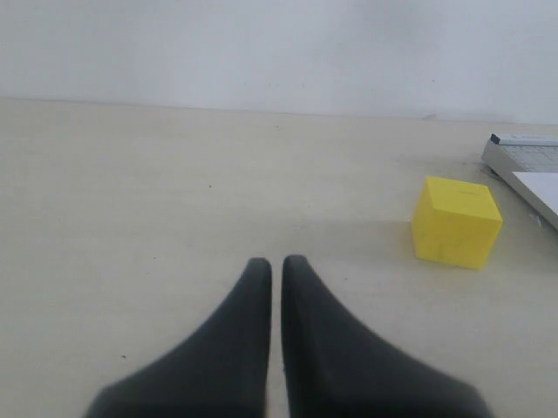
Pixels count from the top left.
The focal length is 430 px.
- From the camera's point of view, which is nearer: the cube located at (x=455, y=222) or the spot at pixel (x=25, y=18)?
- The cube located at (x=455, y=222).
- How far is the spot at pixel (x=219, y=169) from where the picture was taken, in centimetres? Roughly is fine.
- 52 centimetres.
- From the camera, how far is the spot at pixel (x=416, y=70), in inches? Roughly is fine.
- 27 inches.
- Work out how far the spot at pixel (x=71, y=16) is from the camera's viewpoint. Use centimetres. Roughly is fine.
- 60 centimetres.
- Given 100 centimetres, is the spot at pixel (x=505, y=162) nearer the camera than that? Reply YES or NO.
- YES.
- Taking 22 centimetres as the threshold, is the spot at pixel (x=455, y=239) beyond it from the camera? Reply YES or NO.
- YES.
